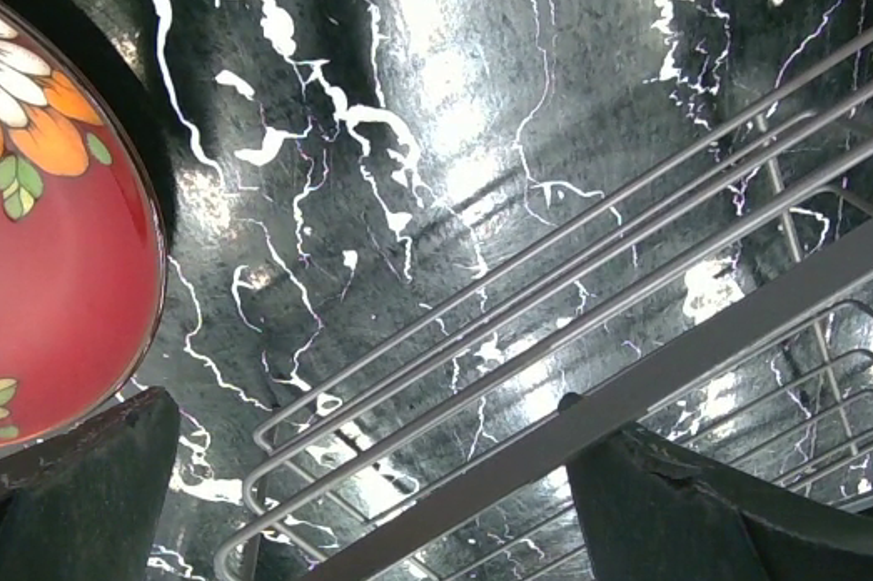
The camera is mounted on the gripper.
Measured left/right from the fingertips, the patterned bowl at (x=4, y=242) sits 11 cm left.
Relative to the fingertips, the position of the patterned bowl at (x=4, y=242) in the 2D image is higher.
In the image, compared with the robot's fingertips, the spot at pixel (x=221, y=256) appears higher.
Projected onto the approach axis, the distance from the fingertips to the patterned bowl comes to 6 cm.
